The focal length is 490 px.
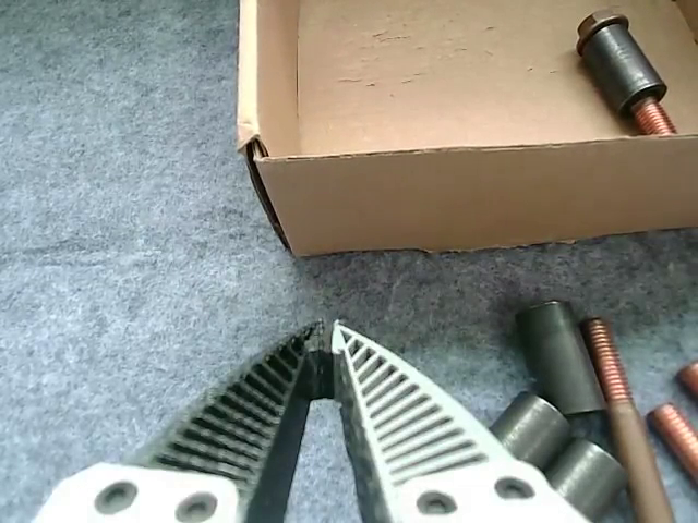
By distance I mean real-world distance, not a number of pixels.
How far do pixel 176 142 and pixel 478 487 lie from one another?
0.166 m

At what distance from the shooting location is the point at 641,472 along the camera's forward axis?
0.429 feet

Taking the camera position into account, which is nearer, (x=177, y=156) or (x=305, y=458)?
(x=305, y=458)

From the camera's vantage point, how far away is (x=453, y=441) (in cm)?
8.6

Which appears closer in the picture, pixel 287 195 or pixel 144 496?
pixel 144 496

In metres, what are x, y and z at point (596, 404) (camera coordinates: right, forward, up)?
(0.069, 0.134, -0.040)

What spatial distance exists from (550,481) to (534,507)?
7.0 cm

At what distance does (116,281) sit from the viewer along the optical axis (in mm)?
169

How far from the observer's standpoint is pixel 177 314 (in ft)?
0.534

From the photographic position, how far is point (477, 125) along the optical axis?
18.2 centimetres

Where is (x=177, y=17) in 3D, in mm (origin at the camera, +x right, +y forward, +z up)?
(-73, 223, 106)

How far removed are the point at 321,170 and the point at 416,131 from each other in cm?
7.4

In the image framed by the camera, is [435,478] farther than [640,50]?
No

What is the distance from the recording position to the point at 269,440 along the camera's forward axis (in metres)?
0.088

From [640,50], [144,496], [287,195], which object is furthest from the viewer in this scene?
[640,50]

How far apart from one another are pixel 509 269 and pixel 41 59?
21.4 centimetres

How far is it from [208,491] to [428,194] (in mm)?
92

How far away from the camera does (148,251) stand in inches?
6.82

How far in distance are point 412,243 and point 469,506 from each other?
100mm

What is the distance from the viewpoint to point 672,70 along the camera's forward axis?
19.0cm

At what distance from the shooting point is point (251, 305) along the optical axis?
0.163 metres

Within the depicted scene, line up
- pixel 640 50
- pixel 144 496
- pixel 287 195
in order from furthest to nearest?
pixel 640 50, pixel 287 195, pixel 144 496

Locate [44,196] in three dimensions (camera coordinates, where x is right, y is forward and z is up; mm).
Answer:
(-110, 185, 22)
